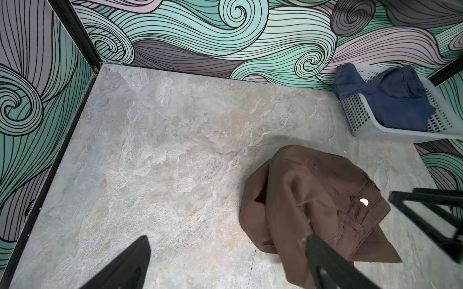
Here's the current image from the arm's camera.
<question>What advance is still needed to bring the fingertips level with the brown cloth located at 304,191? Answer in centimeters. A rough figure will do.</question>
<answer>About 18 cm</answer>
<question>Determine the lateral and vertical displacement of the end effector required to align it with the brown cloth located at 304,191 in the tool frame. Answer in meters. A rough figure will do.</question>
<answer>0.15 m right, 0.12 m down</answer>
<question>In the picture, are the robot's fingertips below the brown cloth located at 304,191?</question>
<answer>Yes</answer>
